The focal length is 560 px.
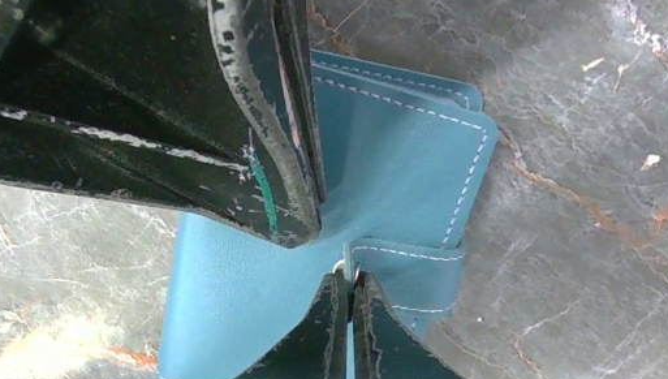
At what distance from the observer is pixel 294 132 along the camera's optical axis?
0.355ft

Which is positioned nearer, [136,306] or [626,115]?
[626,115]

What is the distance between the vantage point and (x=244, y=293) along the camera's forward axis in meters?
0.157

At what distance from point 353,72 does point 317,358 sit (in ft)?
0.276

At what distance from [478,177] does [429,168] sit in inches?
0.52

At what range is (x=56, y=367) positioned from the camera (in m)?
0.191

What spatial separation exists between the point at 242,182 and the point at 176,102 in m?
0.025

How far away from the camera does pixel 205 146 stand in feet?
0.362

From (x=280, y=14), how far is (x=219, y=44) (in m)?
0.025

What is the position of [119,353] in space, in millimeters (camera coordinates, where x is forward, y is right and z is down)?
(187, -71, 55)

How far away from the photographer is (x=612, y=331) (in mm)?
171

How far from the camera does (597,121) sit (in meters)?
0.155

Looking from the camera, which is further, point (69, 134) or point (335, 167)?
point (335, 167)

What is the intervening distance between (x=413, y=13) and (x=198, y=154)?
0.075 metres

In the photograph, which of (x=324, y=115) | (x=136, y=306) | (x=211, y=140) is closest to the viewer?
(x=211, y=140)

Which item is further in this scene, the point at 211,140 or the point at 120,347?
the point at 120,347

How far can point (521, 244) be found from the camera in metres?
0.166

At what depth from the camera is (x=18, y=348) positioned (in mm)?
190

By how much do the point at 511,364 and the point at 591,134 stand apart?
0.076 meters

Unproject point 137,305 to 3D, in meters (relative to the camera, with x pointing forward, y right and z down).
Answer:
(0.182, -0.063, 0.037)

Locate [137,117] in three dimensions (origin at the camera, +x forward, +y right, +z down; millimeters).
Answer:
(104, -35, -13)

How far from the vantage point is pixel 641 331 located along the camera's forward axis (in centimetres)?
17.0

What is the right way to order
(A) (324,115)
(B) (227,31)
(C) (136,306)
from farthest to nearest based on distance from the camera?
(C) (136,306), (A) (324,115), (B) (227,31)
